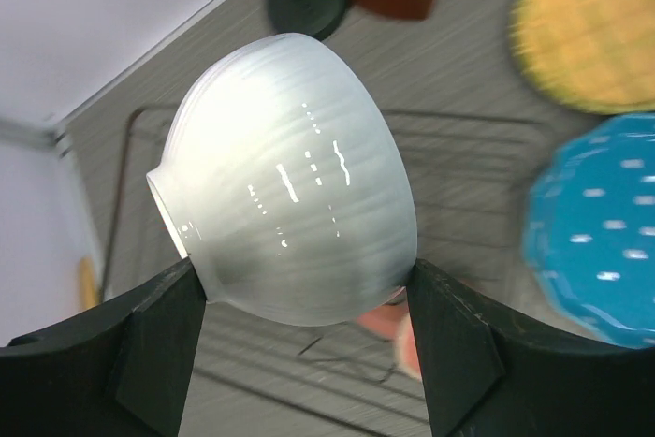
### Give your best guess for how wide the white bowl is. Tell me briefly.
About 7.4 cm.

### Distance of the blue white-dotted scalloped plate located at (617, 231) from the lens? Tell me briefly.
Maybe 34.0 cm.

